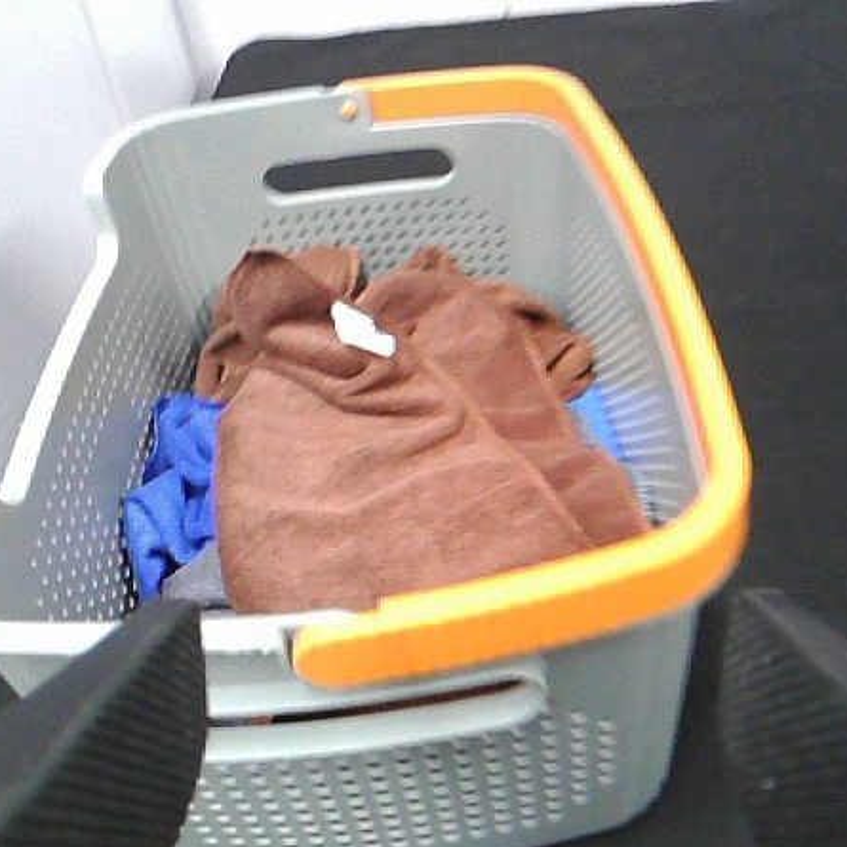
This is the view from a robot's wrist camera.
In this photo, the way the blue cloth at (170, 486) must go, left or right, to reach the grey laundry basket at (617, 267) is right.
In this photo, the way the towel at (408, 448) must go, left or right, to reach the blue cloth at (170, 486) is left.
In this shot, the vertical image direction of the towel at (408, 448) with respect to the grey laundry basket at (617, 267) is down.
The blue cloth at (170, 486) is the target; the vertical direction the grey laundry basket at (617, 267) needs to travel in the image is down.
